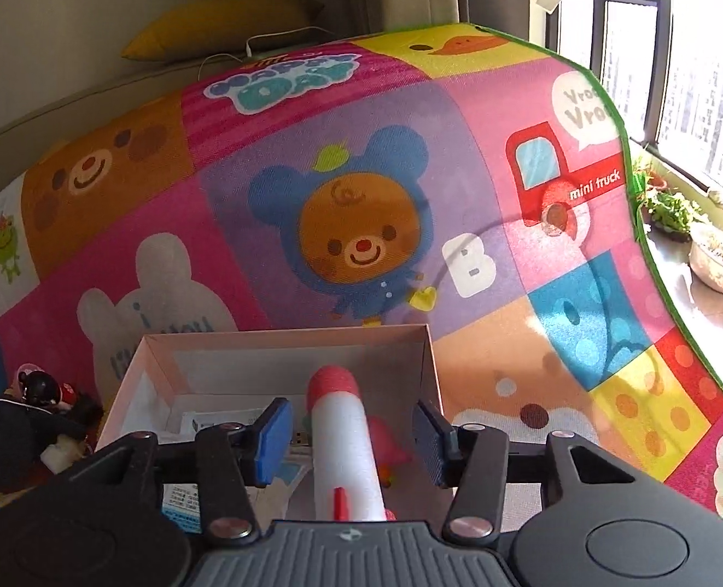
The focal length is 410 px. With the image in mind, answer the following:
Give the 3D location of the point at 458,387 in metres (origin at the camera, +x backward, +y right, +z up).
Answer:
(-0.292, 0.072, -0.069)

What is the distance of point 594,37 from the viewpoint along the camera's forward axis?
205.0 centimetres

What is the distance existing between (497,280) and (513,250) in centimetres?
2.7

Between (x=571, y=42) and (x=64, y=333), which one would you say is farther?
(x=571, y=42)

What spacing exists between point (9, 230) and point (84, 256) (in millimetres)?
121

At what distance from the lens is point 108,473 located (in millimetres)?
69

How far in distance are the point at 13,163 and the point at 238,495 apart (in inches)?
48.04

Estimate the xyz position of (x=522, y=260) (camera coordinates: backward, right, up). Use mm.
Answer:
(-309, 129, 27)

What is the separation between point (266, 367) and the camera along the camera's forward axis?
0.26m

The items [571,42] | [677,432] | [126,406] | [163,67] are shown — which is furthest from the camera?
[571,42]

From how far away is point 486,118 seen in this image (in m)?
0.27

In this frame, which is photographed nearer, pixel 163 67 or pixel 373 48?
pixel 373 48

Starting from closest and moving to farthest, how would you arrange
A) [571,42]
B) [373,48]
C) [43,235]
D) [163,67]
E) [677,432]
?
[677,432] → [43,235] → [373,48] → [163,67] → [571,42]

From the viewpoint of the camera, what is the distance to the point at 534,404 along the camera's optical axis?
0.900 ft

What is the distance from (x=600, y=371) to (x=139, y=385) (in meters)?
0.35

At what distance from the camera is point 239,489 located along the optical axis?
0.214 feet

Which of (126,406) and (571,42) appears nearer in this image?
(126,406)

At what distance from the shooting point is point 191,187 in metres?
0.28

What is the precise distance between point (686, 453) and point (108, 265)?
49.3 cm

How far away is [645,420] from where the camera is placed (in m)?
0.26

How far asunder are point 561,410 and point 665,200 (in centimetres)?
181.4

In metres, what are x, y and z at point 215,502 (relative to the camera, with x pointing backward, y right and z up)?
(-0.060, -0.025, -0.036)

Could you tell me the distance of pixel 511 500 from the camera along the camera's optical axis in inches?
8.42
